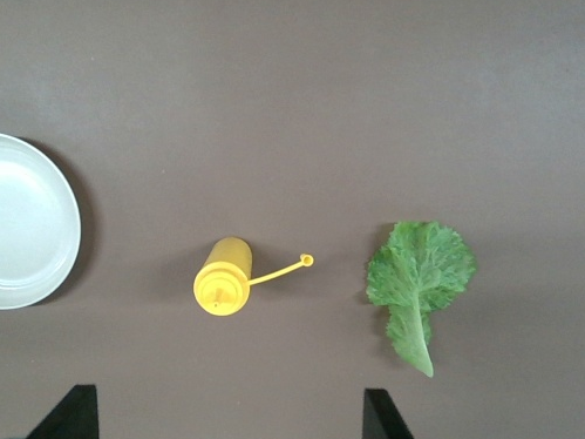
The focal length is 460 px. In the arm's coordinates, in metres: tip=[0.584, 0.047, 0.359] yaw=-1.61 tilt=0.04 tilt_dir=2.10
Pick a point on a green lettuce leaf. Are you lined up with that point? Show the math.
Green lettuce leaf: at (419, 271)
Going straight down, the gripper lands at: (262, 242)
Offset right in the picture: about 0.173 m
Offset up in the picture: about -0.031 m
Picture right, in the arm's axes = (cos(yaw), sin(yaw)) = (cos(-1.61), sin(-1.61)) = (-0.039, -0.999)
Picture up, in the arm's axes = (-sin(yaw), cos(yaw)) = (0.999, -0.039)
Move = offset right * picture right + offset up * picture up = 0.173 * (-0.039, -0.999) + (-0.031) * (0.999, -0.039) = (-0.038, -0.172) m
Target = tip + move = (0.584, 0.047) + (-0.038, -0.172) = (0.546, -0.125) m
Length of the move = sqrt((-0.038)^2 + (-0.172)^2) = 0.176 m
Lined up (within 0.02 m)? 0.176 >= 0.02, so no
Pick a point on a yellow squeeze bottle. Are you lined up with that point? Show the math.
Yellow squeeze bottle: at (223, 283)
Going straight down, the gripper lands at: (262, 242)
Offset right in the picture: about -0.028 m
Offset up in the picture: about -0.010 m
Picture right, in the arm's axes = (cos(yaw), sin(yaw)) = (cos(-1.61), sin(-1.61)) = (-0.039, -0.999)
Picture up, in the arm's axes = (-sin(yaw), cos(yaw)) = (0.999, -0.039)
Move = offset right * picture right + offset up * picture up = -0.028 * (-0.039, -0.999) + (-0.010) * (0.999, -0.039) = (-0.009, 0.028) m
Target = tip + move = (0.584, 0.047) + (-0.009, 0.028) = (0.575, 0.075) m
Length of the move = sqrt((-0.009)^2 + 0.028^2) = 0.029 m
Lined up (within 0.02 m)? 0.029 >= 0.02, so no
